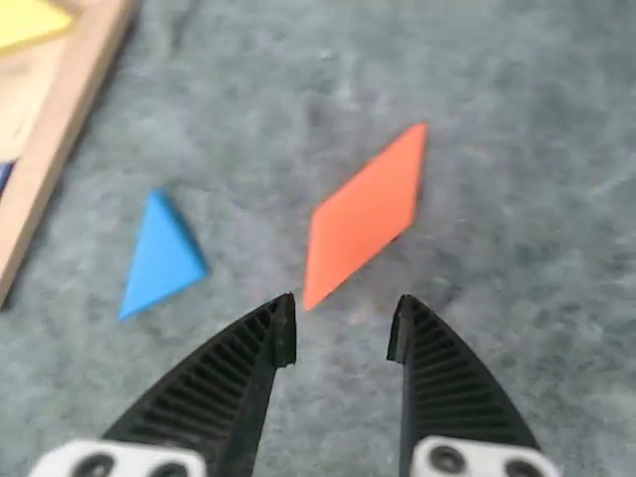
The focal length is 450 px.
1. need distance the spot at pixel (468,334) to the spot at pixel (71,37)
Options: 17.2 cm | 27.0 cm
17.2 cm
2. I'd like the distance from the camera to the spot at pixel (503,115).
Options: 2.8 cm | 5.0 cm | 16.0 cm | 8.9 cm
16.0 cm
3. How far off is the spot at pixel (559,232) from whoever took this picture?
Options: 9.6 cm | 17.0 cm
17.0 cm
